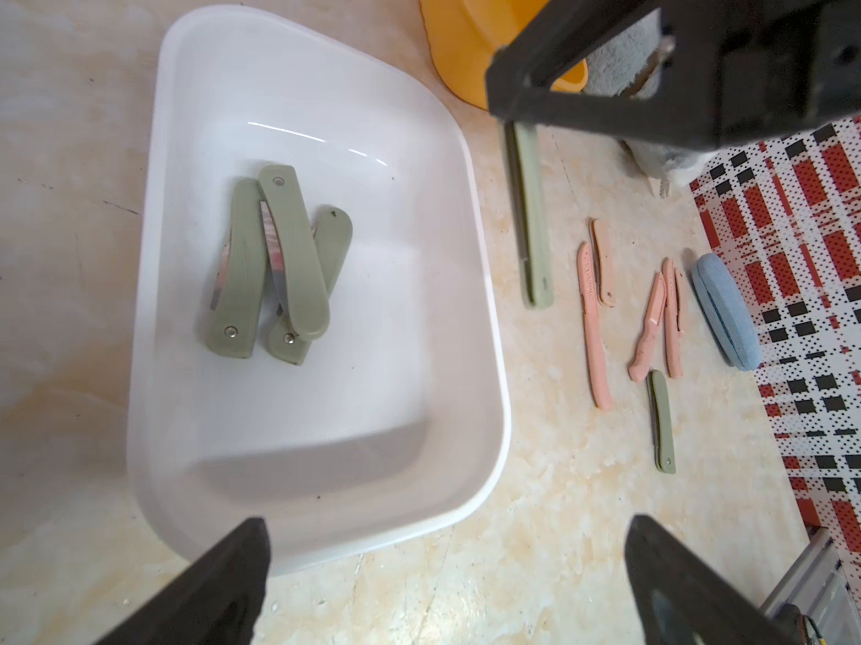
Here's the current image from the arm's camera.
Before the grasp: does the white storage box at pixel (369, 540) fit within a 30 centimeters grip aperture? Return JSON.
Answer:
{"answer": true}
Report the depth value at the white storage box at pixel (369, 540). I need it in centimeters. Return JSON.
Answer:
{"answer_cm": 15.3}
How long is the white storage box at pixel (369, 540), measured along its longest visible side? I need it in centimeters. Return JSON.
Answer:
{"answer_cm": 25.0}
